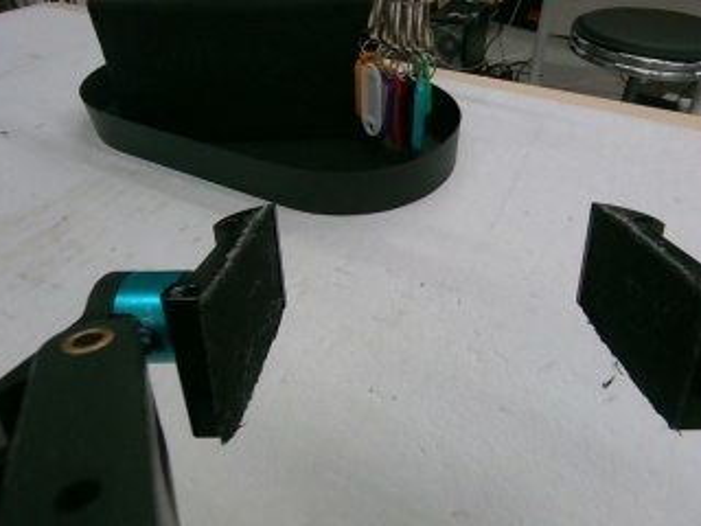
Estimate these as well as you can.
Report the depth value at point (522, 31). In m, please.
Depth: 2.468 m.
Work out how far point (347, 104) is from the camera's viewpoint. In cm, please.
Roughly 34.2 cm from the viewpoint.
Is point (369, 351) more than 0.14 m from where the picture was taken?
yes
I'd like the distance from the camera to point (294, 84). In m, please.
That's 0.335 m.
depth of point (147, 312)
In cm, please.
Point (147, 312) sits about 8.5 cm away.
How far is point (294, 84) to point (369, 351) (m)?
Roughly 0.210 m in a straight line.
